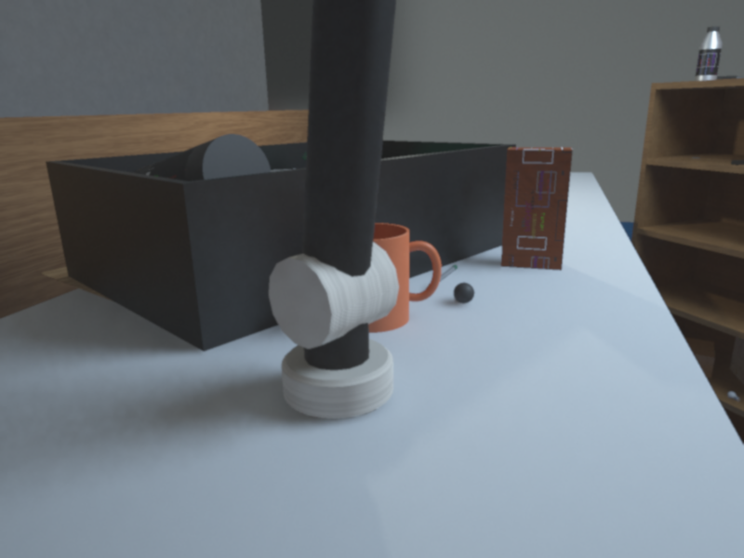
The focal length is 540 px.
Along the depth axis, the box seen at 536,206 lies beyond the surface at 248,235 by 22.0 cm.
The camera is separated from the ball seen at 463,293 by 65.9 cm.
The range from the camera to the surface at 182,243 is 52.9 cm.
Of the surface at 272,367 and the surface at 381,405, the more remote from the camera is the surface at 272,367.
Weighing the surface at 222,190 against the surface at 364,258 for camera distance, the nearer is the surface at 364,258.
